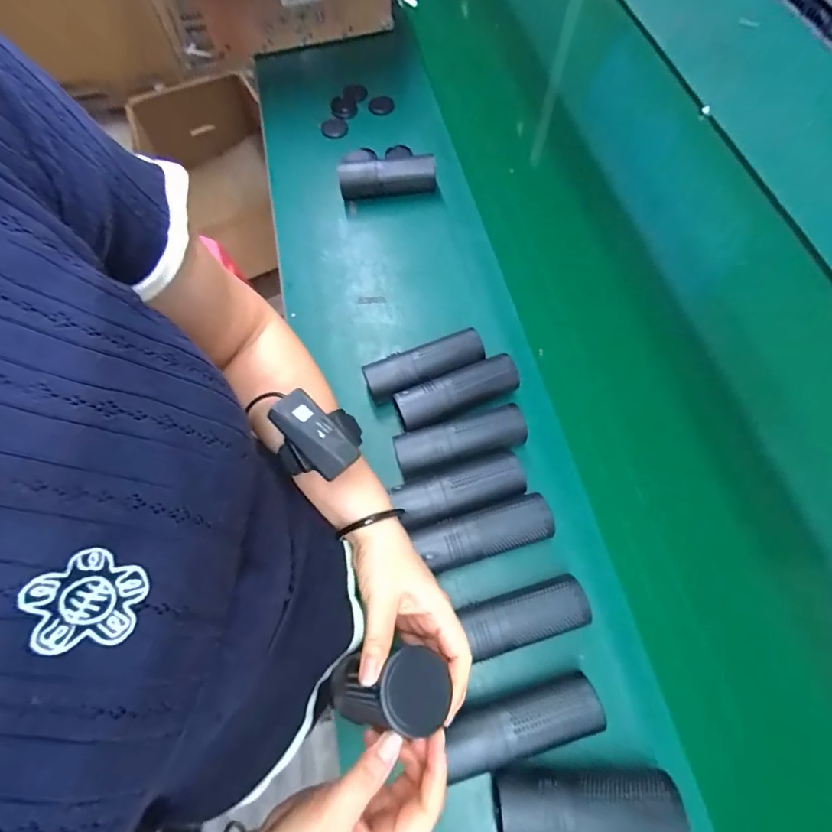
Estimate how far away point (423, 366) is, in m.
0.565
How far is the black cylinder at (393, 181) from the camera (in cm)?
73.3
